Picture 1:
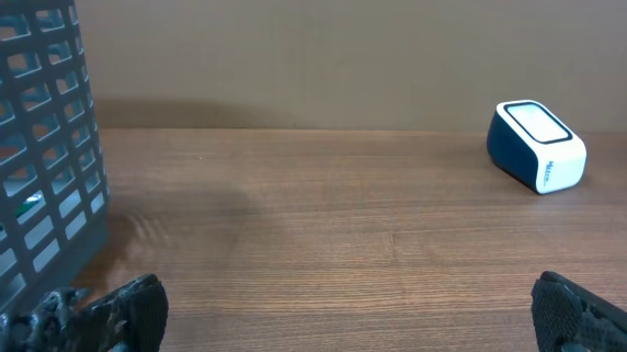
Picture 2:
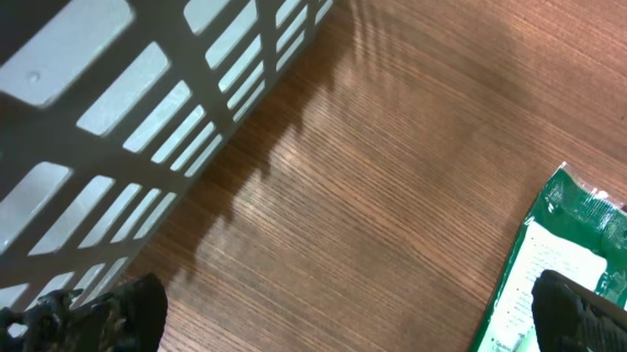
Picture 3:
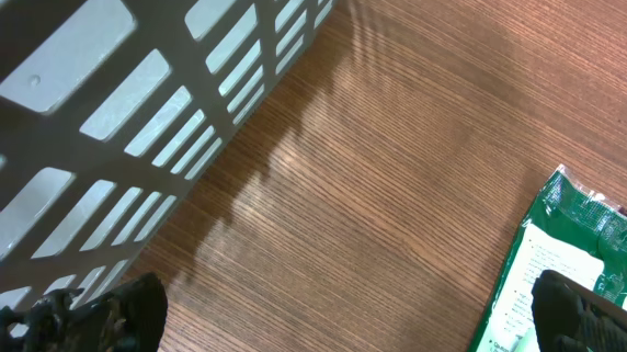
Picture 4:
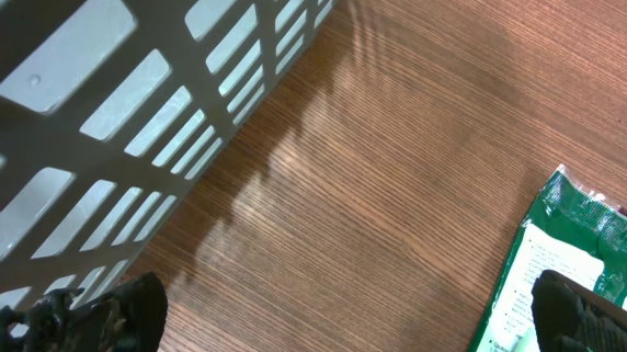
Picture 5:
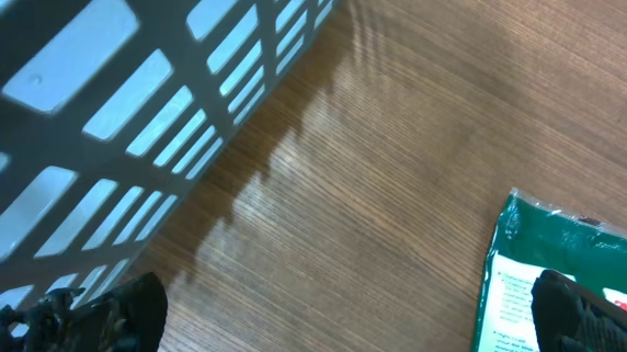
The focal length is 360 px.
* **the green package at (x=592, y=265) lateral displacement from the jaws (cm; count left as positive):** -16.2
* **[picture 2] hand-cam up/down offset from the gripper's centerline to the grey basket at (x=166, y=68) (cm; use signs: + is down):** -5.3
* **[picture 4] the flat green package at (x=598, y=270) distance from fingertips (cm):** 20.5
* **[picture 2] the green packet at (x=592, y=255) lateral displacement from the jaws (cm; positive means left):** -15.4
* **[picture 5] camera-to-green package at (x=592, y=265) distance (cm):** 23.7
